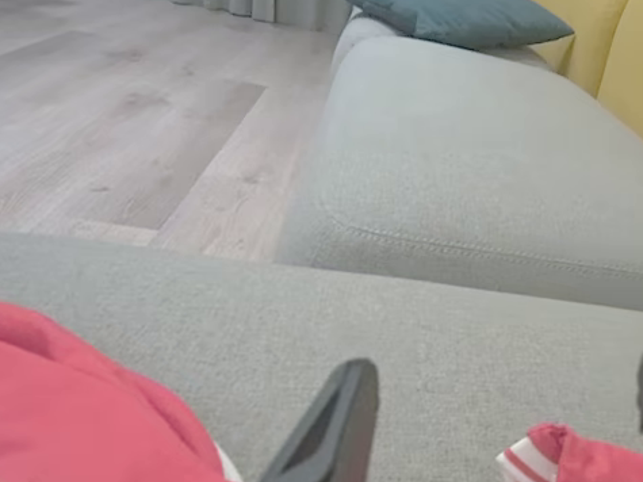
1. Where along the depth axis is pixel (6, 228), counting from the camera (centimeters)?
around 126.3 cm
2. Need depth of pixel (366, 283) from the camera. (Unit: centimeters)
around 45.2 cm
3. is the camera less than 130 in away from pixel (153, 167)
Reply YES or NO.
YES
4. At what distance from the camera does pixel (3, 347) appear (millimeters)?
around 287 mm
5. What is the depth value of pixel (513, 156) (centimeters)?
around 76.6 cm
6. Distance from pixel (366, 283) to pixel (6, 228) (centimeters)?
around 97.2 cm
